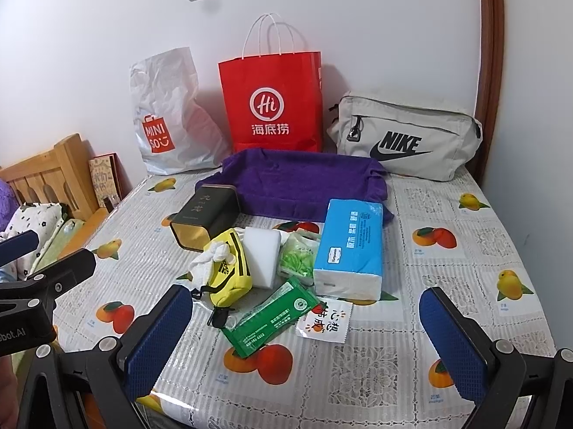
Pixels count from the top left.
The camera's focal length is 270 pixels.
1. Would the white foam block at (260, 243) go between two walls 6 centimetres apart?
yes
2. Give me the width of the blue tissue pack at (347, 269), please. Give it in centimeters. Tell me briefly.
Maybe 8.4 centimetres.
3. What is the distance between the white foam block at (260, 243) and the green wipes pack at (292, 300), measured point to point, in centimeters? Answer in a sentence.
The distance is about 8.7 centimetres.
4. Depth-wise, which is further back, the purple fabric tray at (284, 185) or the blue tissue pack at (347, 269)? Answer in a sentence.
That's the purple fabric tray.
